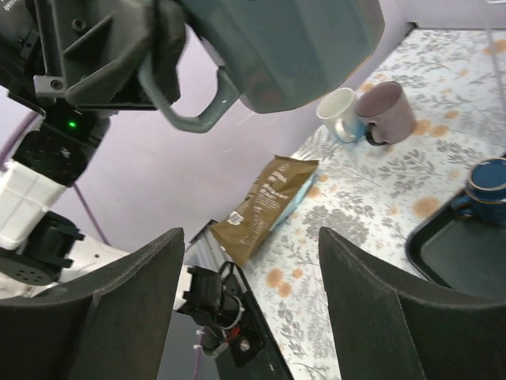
In a straight line, how far is the black tray at pixel (459, 253) from the fingertips?
=> Measured at the fingertips, my distance to the black tray at pixel (459, 253) is 0.400 m.
How far ahead, along the approach direction, is the handle at pixel (227, 94) from the gripper fingers?
=> The gripper's remaining advance to be level with the handle at pixel (227, 94) is 0.051 m.
do i go right to grab the handle at pixel (227, 94)? (yes/no)
=> no
